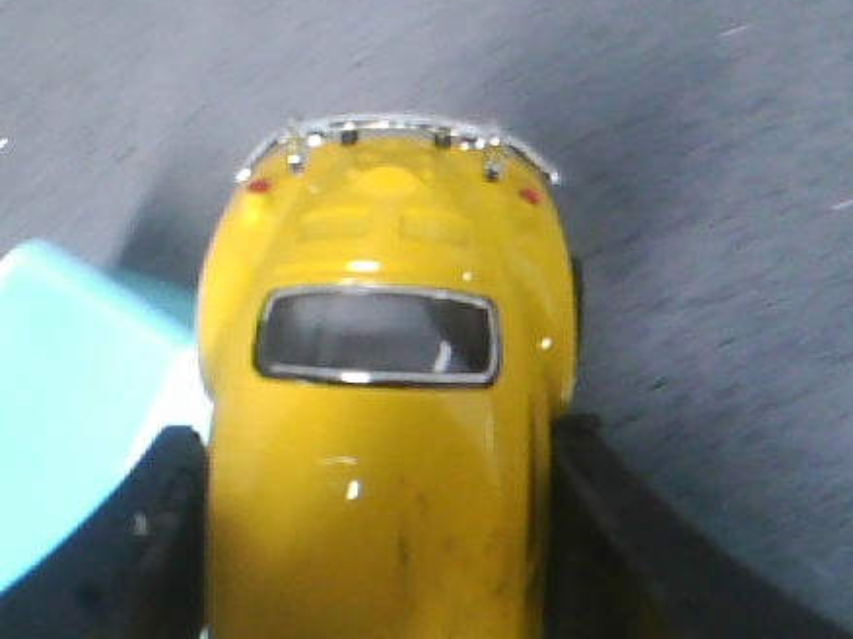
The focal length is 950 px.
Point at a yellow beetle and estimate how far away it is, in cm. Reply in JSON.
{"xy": [387, 321], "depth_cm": 10.0}
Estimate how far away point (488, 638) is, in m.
0.10
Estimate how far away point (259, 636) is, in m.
0.10
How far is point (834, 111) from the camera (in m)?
0.29
